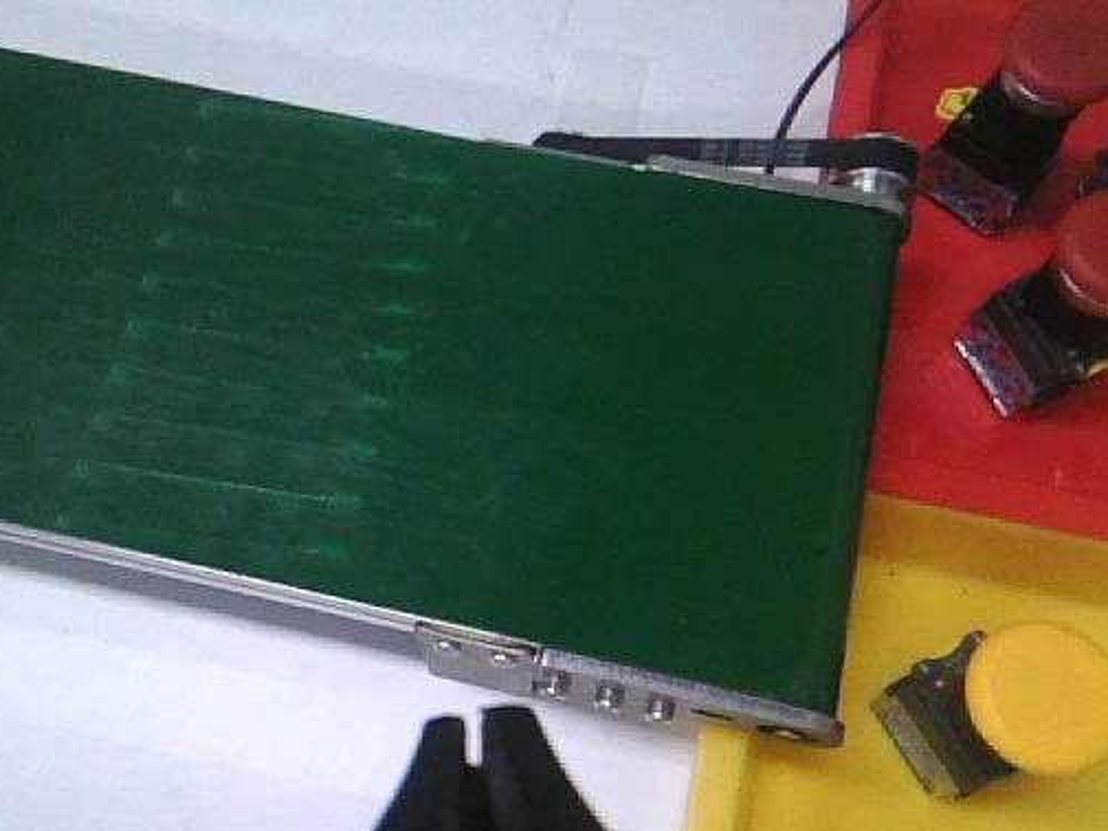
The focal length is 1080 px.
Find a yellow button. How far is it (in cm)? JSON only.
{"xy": [1045, 697], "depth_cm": 26.9}
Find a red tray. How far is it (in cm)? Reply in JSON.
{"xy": [1080, 467], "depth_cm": 36.3}
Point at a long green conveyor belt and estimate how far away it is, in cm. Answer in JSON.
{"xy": [445, 385], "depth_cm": 30.8}
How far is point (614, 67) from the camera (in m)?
0.423
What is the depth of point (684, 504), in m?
0.295
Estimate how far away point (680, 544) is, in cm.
29.1
